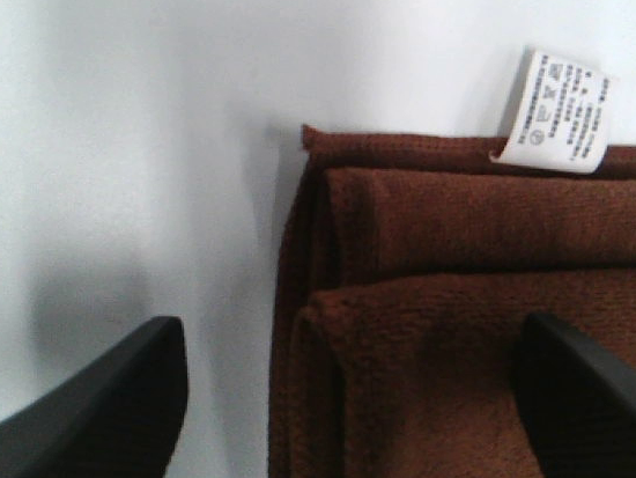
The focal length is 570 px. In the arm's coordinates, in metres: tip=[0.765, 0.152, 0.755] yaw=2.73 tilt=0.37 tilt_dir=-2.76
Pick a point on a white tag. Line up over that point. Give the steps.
White tag: at (553, 110)
Going straight down, the gripper lands at: (351, 355)
Offset right in the picture ≈ 0.058 m
Offset up in the picture ≈ 0.055 m
Picture right, in the arm's axes = (cos(yaw), sin(yaw)) = (cos(2.73), sin(2.73)) = (-0.916, 0.400)
Picture up, in the arm's axes = (-sin(yaw), cos(yaw)) = (-0.400, -0.916)
Move = offset right * picture right + offset up * picture up = 0.058 * (-0.916, 0.400) + 0.055 * (-0.400, -0.916) = (-0.075, -0.027) m
Goal = tip + move = (0.765, 0.152) + (-0.075, -0.027) = (0.690, 0.125) m
Length of the move = sqrt((-0.075)^2 + (-0.027)^2) = 0.080 m
Lined up before moving (within 0.02 m)? 0.080 >= 0.02, so no
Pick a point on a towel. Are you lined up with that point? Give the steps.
Towel: at (494, 335)
Going straight down, the gripper lands at: (351, 355)
Offset right in the picture ≈ 0.028 m
Offset up in the picture ≈ 0.006 m
Picture right, in the arm's axes = (cos(yaw), sin(yaw)) = (cos(2.73), sin(2.73)) = (-0.916, 0.400)
Picture up, in the arm's axes = (-sin(yaw), cos(yaw)) = (-0.400, -0.916)
Move = offset right * picture right + offset up * picture up = 0.028 * (-0.916, 0.400) + 0.006 * (-0.400, -0.916) = (-0.028, 0.006) m
Goal = tip + move = (0.765, 0.152) + (-0.028, 0.006) = (0.737, 0.158) m
Length of the move = sqrt((-0.028)^2 + 0.006^2) = 0.029 m
Lined up (within 0.02 m)? 0.029 >= 0.02, so no
